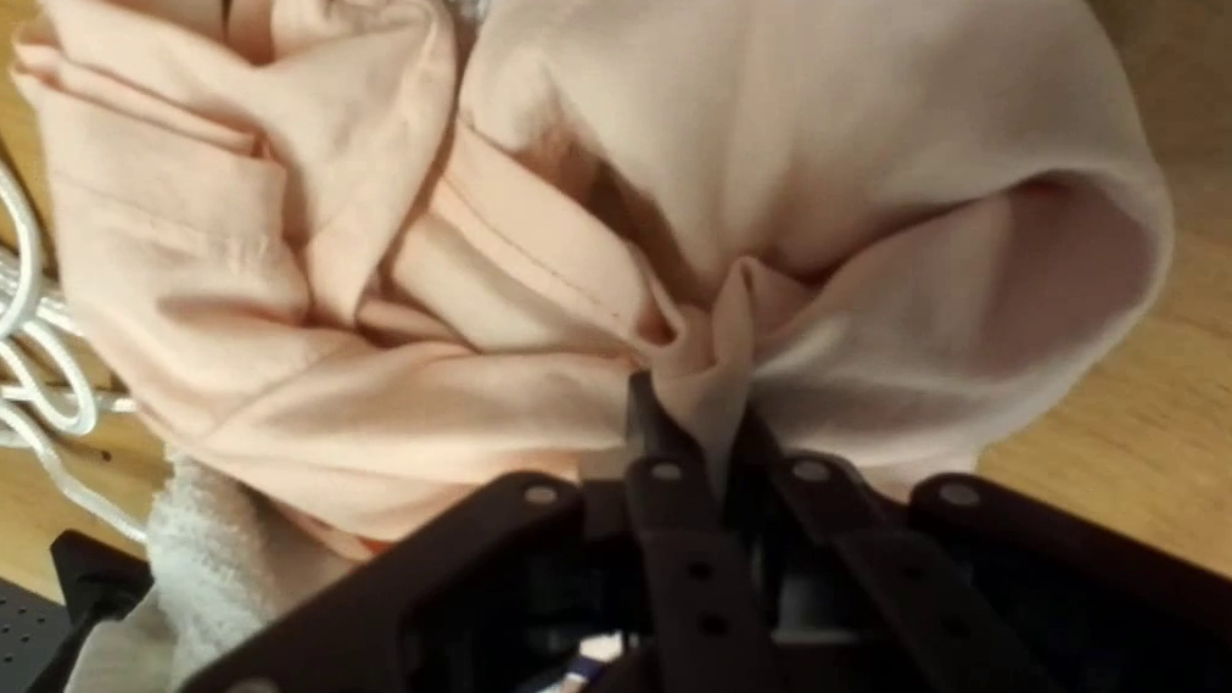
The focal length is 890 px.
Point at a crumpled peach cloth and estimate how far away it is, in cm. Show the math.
Pixel: (524, 295)
Edges: (55, 211), (1169, 211)
Span in pixels = 1169 - 55 = 1114 px
Physical span ≈ 20.5 cm
Distance from the camera = focal length * physical span / span in pixels = 890 * 20.5 / 1114 = 16.4 cm
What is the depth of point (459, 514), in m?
0.115
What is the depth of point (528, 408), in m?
0.171
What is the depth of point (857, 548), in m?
0.101
